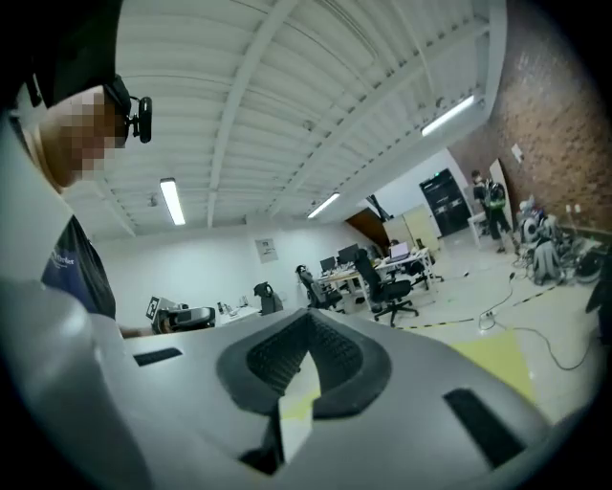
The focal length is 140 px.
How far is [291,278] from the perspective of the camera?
3749 millimetres

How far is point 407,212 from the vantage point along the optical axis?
16.109ft

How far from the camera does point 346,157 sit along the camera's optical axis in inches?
106.49

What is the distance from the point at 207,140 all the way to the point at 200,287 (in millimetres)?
2705

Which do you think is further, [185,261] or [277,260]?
[277,260]

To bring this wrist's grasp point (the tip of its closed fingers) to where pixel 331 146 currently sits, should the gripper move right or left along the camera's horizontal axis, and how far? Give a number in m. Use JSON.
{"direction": "right", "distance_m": 0.381}

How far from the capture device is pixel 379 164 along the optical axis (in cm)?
294.2

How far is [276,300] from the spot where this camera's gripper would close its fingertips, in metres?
1.514

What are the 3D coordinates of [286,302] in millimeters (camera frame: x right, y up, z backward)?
(-530, -1562, -3418)

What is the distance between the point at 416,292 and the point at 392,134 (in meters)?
3.092

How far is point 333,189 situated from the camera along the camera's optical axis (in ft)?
13.023

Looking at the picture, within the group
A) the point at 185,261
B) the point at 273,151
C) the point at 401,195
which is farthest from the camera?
the point at 401,195

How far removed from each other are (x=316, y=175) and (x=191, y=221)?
3.072 m

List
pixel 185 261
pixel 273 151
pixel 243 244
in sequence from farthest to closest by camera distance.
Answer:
pixel 243 244 > pixel 185 261 > pixel 273 151

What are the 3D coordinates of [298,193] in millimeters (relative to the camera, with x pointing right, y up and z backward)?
(-221, 1175, -3528)

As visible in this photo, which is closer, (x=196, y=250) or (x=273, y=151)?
(x=273, y=151)

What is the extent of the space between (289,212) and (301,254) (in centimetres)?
136.8

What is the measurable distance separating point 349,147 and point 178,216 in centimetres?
326.4

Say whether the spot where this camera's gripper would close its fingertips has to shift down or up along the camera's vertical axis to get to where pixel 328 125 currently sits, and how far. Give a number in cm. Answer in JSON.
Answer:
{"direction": "up", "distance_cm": 176.7}

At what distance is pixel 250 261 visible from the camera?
3319 mm

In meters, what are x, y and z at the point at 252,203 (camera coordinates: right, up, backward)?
(-1.305, 0.885, -3.266)

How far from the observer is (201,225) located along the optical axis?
2.945m

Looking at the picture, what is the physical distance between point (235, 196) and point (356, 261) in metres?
2.624

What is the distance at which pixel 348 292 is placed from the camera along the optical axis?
4187 millimetres

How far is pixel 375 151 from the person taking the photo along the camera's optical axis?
8.867 feet

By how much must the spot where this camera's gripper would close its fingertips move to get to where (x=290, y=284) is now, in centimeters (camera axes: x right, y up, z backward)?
(-44.7, -110.3, -355.0)
